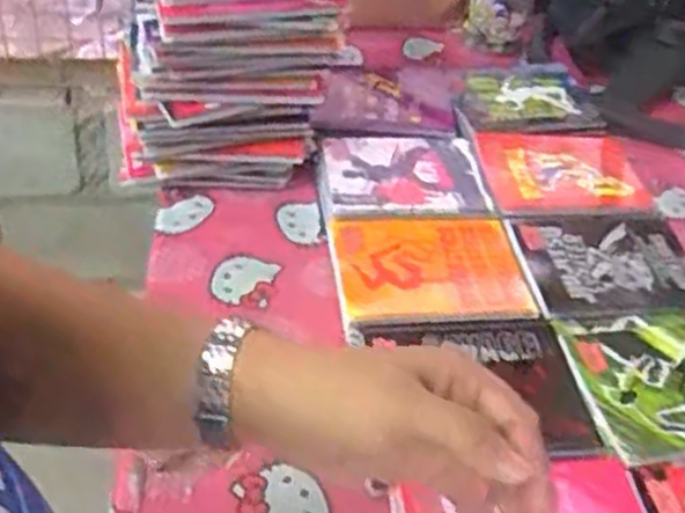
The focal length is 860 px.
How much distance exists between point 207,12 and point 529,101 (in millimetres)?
498

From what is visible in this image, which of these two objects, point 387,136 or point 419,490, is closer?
point 419,490

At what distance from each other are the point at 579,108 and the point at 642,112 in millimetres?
179

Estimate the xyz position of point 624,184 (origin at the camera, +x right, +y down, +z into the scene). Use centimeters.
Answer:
(35.1, -9.0, 105.9)

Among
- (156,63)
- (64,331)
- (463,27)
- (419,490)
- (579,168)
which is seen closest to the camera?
(64,331)

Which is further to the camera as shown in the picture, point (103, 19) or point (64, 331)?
point (103, 19)

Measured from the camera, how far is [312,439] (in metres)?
0.391

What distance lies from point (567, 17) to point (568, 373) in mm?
788

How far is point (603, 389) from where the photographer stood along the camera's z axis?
82.0cm

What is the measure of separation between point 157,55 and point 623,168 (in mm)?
592

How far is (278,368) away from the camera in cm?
39.6

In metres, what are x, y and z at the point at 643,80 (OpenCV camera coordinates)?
(0.495, -0.289, 1.385)

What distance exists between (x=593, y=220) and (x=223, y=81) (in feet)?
1.494

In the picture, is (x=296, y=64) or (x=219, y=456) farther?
(x=296, y=64)

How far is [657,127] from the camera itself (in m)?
1.236

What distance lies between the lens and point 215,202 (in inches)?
40.43

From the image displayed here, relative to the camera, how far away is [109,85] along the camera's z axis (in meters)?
1.488

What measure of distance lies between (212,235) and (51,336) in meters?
0.569

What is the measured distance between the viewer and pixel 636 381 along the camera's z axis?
32.54 inches

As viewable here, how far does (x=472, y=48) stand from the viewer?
1.349 m

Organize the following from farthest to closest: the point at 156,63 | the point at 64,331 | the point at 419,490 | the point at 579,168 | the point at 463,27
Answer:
the point at 463,27 → the point at 579,168 → the point at 156,63 → the point at 419,490 → the point at 64,331

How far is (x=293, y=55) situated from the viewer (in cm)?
92.0

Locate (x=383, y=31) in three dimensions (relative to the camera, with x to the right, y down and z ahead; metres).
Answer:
(0.066, -0.359, 1.351)
